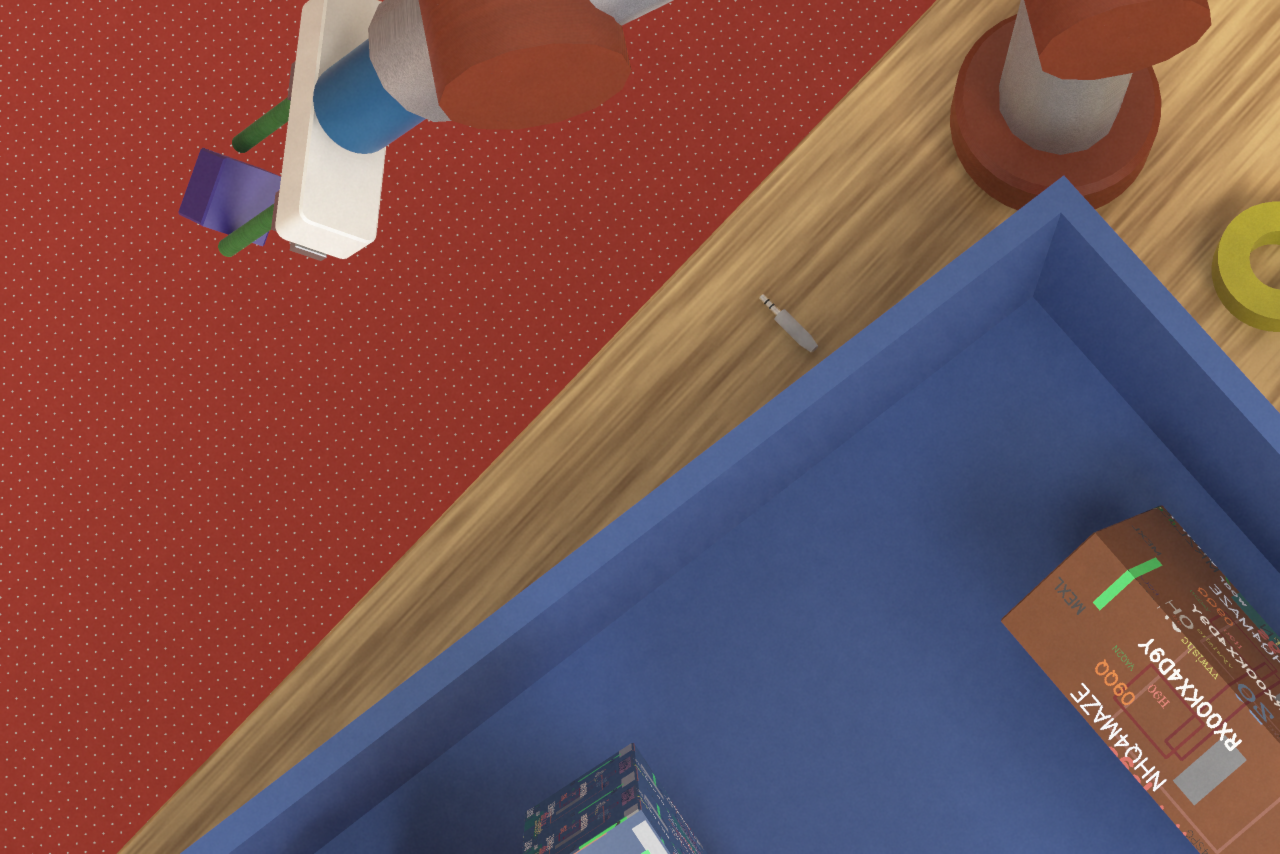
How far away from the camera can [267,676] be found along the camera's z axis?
244.3 cm

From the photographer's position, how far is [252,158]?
258.0 cm

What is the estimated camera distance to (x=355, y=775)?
4.572 ft

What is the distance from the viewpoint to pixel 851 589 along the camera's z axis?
1505 millimetres

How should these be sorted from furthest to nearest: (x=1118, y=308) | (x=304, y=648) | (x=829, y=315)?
(x=304, y=648)
(x=829, y=315)
(x=1118, y=308)

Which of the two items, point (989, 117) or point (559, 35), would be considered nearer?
point (559, 35)

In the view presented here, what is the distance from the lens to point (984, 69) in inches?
61.20

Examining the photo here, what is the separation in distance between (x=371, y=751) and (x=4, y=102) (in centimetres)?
136.2

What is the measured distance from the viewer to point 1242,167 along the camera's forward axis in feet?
5.17

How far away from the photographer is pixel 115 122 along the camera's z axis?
8.502ft

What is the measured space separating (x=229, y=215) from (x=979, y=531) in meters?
0.40

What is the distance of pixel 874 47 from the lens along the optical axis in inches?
102.62

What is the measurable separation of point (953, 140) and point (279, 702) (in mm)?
452

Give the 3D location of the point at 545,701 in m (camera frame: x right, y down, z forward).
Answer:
(-0.047, 0.135, 1.489)

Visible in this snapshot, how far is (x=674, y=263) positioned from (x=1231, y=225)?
104.1 cm

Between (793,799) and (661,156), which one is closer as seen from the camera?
(793,799)

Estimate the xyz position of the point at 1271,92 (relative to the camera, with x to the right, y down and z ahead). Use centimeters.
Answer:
(33.2, -17.6, 158.7)

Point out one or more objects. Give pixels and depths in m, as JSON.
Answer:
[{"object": "plug", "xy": [791, 325], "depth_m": 1.542}]
